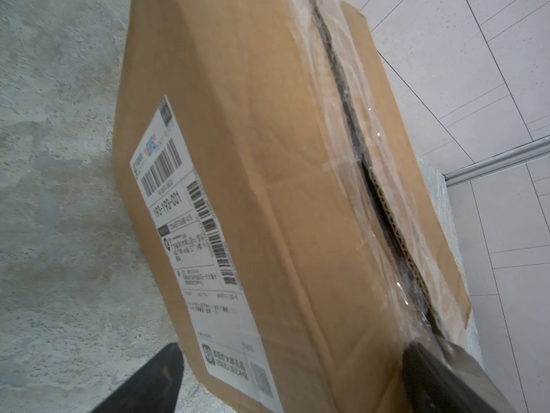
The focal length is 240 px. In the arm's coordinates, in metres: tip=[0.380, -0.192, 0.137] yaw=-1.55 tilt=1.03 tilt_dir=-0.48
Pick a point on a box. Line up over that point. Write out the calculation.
Box: pixel (301, 262)
Spot straight below the gripper: (289, 356)
Error right in the picture ~ -0.016 m (measured parallel to the ground, though from here the point appears right of the landing spot)
Error up in the picture ~ 0.027 m
Picture right, in the arm's axes = (cos(yaw), sin(yaw)) = (cos(-1.55), sin(-1.55)) = (0.021, -1.000)
Picture up, in the arm's axes = (-sin(yaw), cos(yaw)) = (1.000, 0.021)
Move = error right * picture right + error up * picture up = -0.016 * (0.021, -1.000) + 0.027 * (1.000, 0.021) = (0.027, 0.017) m
Goal = tip + move = (0.380, -0.192) + (0.027, 0.017) = (0.407, -0.175) m
Distance to move = sqrt(0.027**2 + 0.017**2) = 0.032 m
Lined up to begin with (within 0.02 m)? 0.032 >= 0.02, so no
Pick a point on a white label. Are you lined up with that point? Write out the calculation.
White label: pixel (185, 221)
Spot straight below the gripper: (289, 356)
Error right in the picture ~ -0.037 m
Error up in the picture ~ 0.053 m
Picture right, in the arm's axes = (cos(yaw), sin(yaw)) = (cos(-1.55), sin(-1.55)) = (0.021, -1.000)
Picture up, in the arm's axes = (-sin(yaw), cos(yaw)) = (1.000, 0.021)
Move = error right * picture right + error up * picture up = -0.037 * (0.021, -1.000) + 0.053 * (1.000, 0.021) = (0.052, 0.038) m
Goal = tip + move = (0.380, -0.192) + (0.052, 0.038) = (0.432, -0.154) m
Distance to move = sqrt(0.052**2 + 0.038**2) = 0.064 m
Lined up (within 0.02 m)? 0.064 >= 0.02, so no
